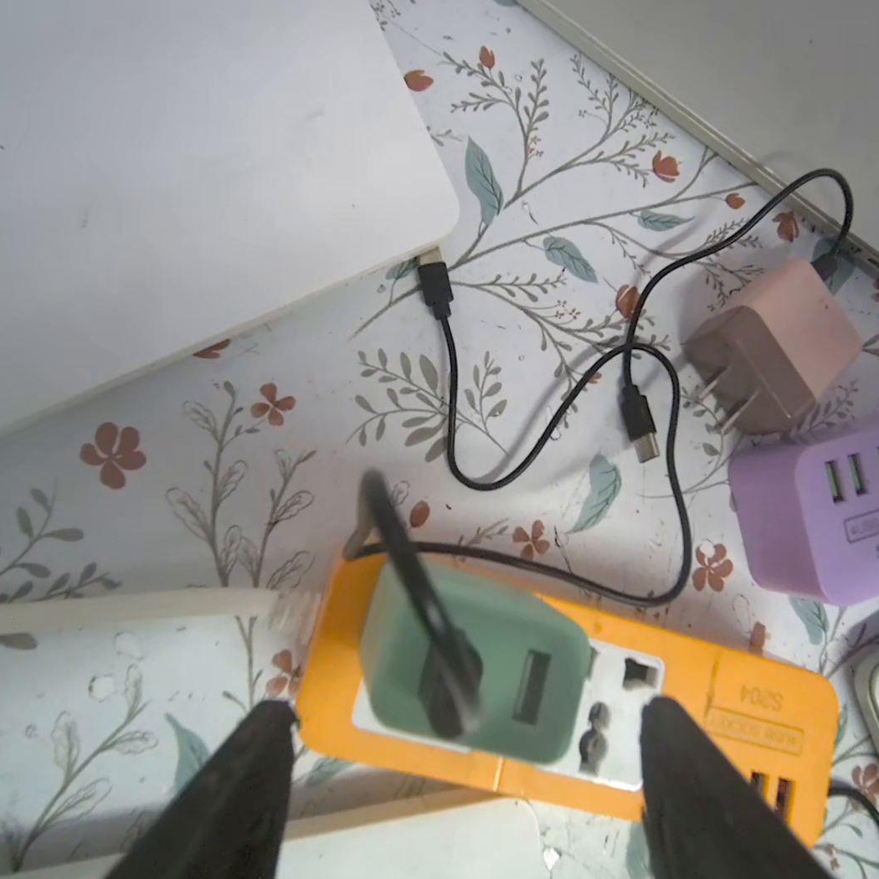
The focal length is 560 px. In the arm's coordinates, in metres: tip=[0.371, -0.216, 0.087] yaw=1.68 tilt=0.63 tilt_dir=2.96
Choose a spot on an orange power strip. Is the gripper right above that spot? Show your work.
Orange power strip: pixel (742, 695)
Where the gripper would land: (428, 626)
Error right in the picture ≈ 0.089 m
Error up in the picture ≈ -0.018 m
Picture right, in the arm's axes = (cos(yaw), sin(yaw)) = (cos(1.68), sin(1.68)) = (-0.109, 0.994)
Picture up, in the arm's axes = (-sin(yaw), cos(yaw)) = (-0.994, -0.109)
Move = error right × picture right + error up × picture up = 0.089 × (-0.109, 0.994) + (-0.018) × (-0.994, -0.109) = (0.008, 0.090) m
New position = tip + move = (0.371, -0.216) + (0.008, 0.090) = (0.379, -0.126) m
Length of the move = √(0.008² + 0.090²) = 0.090 m
Lined up (within 0.02 m)? 0.090 ≥ 0.02, so no
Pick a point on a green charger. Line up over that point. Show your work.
Green charger: pixel (553, 637)
Where the gripper would land: (428, 626)
Error right in the picture ≈ 0.016 m
Error up in the picture ≈ 0.011 m
Picture right, in the arm's axes = (cos(yaw), sin(yaw)) = (cos(1.68), sin(1.68)) = (-0.109, 0.994)
Picture up, in the arm's axes = (-sin(yaw), cos(yaw)) = (-0.994, -0.109)
Move = error right × picture right + error up × picture up = 0.016 × (-0.109, 0.994) + 0.011 × (-0.994, -0.109) = (-0.013, 0.015) m
New position = tip + move = (0.371, -0.216) + (-0.013, 0.015) = (0.358, -0.201) m
Length of the move = √((-0.013)² + 0.015²) = 0.01985 m
Lined up already (within 0.02 m)? 0.01985 < 0.02, so yes
